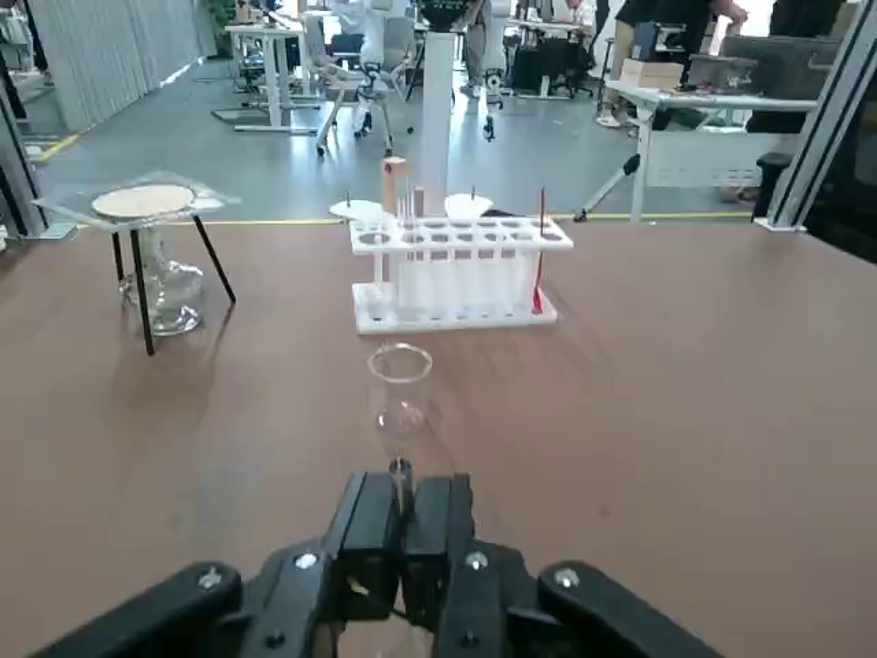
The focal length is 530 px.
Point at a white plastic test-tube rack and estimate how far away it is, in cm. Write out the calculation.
Location: (446, 273)
Opposite edges: (460, 219), (464, 327)
Size in pixels = sqrt((464 - 460)^2 + (327 - 219)^2) = 108 px
Real size: about 11.6 cm
Depth = focal length * real size / size in pixels = 530 * 11.6 / 108 = 56.9 cm
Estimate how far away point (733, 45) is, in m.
2.383
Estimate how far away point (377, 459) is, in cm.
40.6
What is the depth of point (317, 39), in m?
3.978
